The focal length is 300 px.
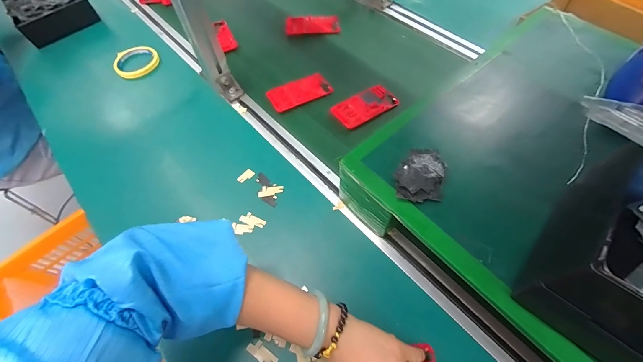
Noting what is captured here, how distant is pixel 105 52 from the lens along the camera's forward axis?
689mm

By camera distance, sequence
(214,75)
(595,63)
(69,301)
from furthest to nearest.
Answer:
1. (214,75)
2. (595,63)
3. (69,301)

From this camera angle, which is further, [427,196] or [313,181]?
[313,181]

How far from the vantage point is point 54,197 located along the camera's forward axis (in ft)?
4.125

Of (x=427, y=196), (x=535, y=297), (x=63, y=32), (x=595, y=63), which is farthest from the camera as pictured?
(x=63, y=32)

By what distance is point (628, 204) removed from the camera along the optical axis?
0.838 ft

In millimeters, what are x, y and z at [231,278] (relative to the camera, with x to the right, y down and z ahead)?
(-87, 94, 286)

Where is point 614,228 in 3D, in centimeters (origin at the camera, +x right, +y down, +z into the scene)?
(24.3, 3.9, 24.8)

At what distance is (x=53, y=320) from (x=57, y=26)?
0.779m

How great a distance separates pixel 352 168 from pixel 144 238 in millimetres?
235

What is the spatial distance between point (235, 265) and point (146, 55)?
0.590 m

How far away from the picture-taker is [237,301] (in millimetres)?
284

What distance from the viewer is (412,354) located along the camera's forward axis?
0.319 meters

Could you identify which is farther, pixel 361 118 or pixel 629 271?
pixel 361 118

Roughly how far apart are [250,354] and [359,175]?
0.853 feet

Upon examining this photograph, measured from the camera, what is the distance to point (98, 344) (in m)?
0.210

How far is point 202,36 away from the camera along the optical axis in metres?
0.508

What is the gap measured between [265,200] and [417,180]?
24.1cm

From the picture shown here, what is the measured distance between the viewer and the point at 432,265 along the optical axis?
41.5 centimetres

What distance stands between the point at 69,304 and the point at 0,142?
0.816 metres

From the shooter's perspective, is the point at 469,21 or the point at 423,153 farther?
the point at 469,21

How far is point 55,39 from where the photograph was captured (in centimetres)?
70.2

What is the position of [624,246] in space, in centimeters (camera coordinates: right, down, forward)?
(24.3, 5.2, 23.9)
